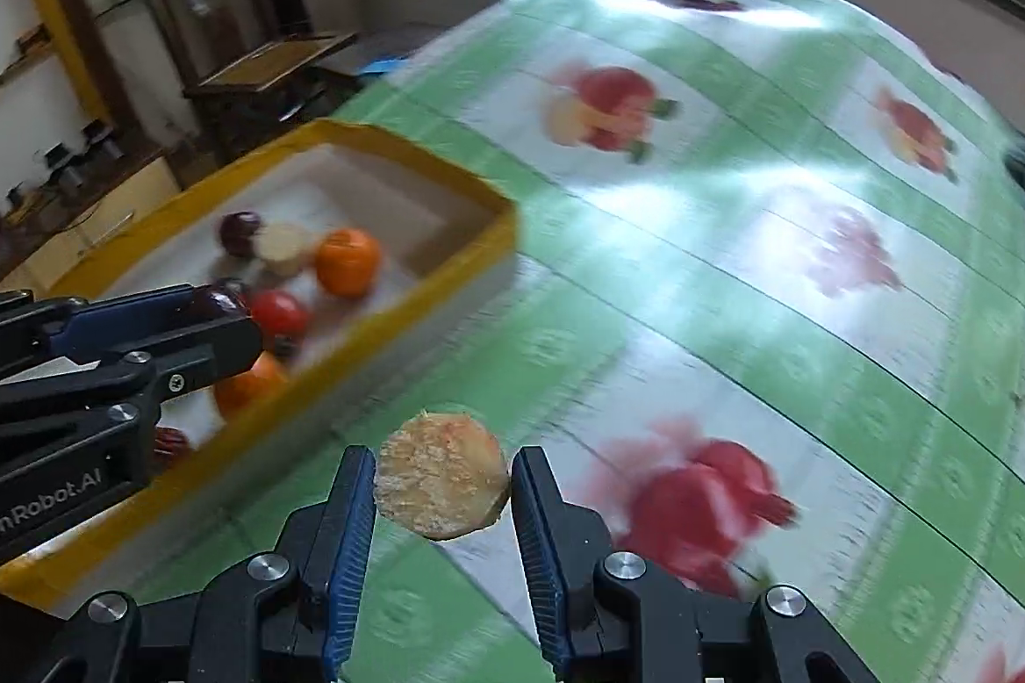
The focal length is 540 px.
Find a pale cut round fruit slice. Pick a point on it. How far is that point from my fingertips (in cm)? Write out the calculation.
Where the fingertips would meet: at (437, 476), depth ~ 12.9 cm
Pale cut round fruit slice: at (440, 470), depth ~ 11.6 cm
Forward = object depth - fingertip depth = 11.6 - 12.9 = -1.3 cm
Right of the fingertips ~ 0.1 cm
Down from the fingertips ~ -0.5 cm
Total distance = sqrt(forward**2 + right**2 + down**2) = sqrt((-1.3)**2 + 0.1**2 + (-0.5)**2) = 1.4 cm
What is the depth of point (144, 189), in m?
1.545
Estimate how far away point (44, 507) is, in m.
0.080
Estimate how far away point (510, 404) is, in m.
0.227
